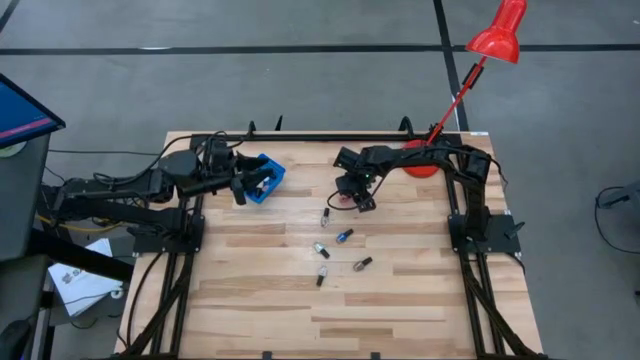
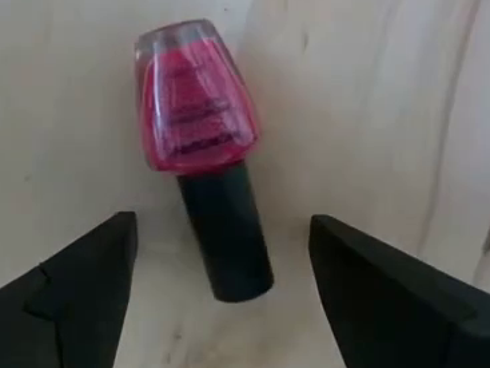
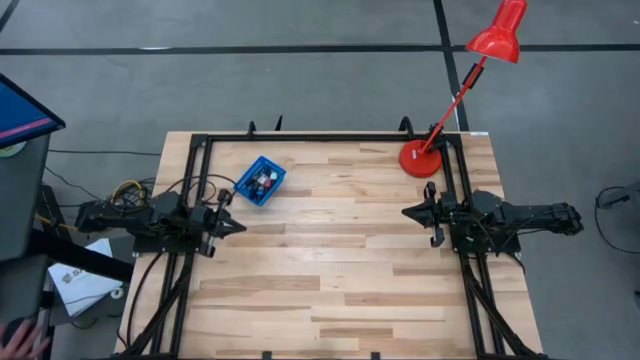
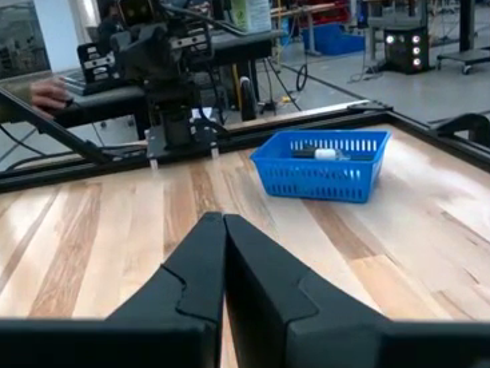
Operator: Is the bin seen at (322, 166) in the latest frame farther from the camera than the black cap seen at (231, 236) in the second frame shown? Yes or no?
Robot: yes
